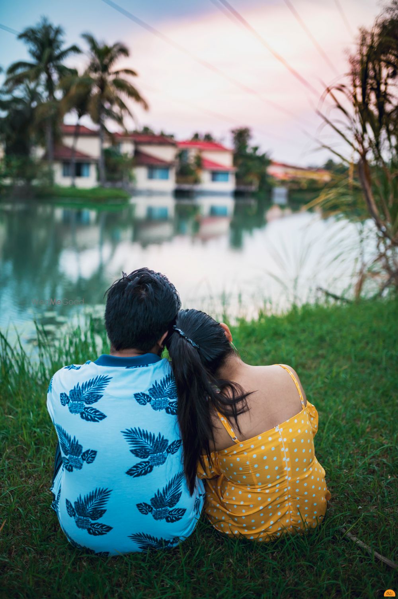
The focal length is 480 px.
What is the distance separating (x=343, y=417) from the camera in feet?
7.41

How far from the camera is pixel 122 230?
1164cm

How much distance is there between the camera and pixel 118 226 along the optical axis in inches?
488

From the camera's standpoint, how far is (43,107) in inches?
765

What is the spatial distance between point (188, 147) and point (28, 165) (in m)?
15.3

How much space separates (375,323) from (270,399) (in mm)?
2555

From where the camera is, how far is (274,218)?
18141 millimetres

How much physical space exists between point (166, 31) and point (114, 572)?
775 cm

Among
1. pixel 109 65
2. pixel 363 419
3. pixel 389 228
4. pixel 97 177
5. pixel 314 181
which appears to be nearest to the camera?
pixel 363 419

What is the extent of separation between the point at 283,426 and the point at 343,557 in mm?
421

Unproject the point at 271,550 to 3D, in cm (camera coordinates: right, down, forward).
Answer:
(21, 71, 137)

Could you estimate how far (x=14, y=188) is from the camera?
62.9 ft

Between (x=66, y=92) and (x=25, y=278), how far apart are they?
1740 cm

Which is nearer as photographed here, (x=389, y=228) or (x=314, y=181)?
(x=389, y=228)

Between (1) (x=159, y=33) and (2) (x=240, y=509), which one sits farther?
(1) (x=159, y=33)

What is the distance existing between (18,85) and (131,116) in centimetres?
495

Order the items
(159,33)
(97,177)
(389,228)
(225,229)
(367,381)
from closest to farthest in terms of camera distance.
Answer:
(367,381) → (389,228) → (159,33) → (225,229) → (97,177)

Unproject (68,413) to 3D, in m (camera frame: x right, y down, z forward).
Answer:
(-0.31, 0.28, 1.17)

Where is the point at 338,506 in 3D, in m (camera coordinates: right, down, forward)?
(0.46, 0.68, 1.60)

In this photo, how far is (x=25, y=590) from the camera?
3.92ft

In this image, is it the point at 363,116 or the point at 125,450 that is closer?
the point at 125,450

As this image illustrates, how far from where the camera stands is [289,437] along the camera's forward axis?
4.28ft

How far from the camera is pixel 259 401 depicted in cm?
130
